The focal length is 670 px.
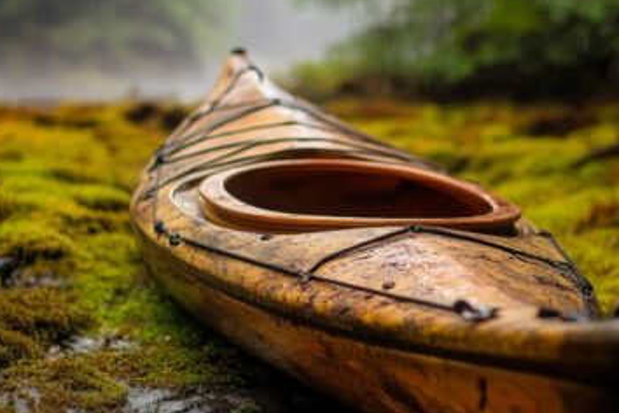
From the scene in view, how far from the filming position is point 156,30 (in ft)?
75.0

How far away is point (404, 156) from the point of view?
375 centimetres

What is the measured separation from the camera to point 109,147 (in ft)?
23.7

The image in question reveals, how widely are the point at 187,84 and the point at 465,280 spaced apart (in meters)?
23.1

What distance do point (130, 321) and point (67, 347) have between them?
1.18 ft

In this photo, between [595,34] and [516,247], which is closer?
[516,247]

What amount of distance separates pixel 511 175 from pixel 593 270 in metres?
2.34

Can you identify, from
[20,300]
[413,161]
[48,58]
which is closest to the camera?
[20,300]

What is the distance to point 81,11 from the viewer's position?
21.1 metres

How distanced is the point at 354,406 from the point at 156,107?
781 centimetres

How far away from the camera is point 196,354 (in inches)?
107

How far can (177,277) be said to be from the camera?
2773 millimetres

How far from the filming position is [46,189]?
4825 mm

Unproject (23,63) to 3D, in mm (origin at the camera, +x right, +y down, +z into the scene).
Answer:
(-8287, -4153, 19491)

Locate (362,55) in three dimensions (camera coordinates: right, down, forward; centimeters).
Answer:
(74, -210, 914)

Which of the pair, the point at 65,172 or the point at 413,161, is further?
the point at 65,172

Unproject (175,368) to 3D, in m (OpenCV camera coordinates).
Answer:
(-0.51, 0.62, 2.62)

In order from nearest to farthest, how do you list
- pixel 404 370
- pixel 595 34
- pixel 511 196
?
1. pixel 404 370
2. pixel 511 196
3. pixel 595 34

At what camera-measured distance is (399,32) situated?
8.71m

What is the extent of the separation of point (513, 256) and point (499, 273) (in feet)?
0.85

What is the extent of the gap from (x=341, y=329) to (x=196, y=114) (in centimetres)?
327

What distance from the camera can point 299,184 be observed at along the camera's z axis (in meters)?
3.54
